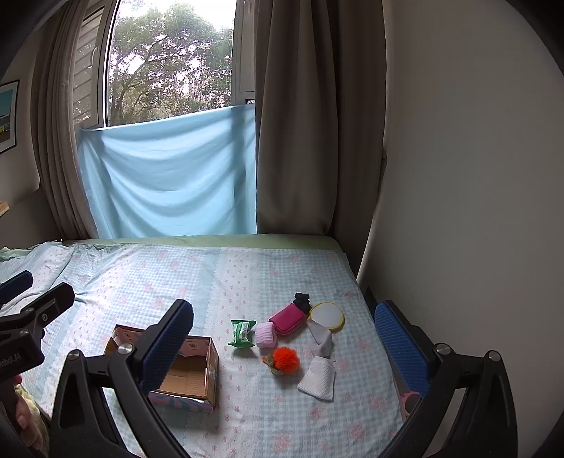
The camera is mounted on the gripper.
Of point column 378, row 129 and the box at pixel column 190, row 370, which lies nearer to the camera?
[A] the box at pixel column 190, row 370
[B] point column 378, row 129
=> A
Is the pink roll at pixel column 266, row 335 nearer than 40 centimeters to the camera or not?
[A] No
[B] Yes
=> A
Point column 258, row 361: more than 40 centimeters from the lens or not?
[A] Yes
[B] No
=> A
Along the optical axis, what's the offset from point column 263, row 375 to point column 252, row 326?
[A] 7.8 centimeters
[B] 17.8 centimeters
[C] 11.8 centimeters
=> C
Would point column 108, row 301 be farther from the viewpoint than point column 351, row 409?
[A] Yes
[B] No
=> A
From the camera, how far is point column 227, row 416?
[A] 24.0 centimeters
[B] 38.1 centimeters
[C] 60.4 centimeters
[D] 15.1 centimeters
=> B
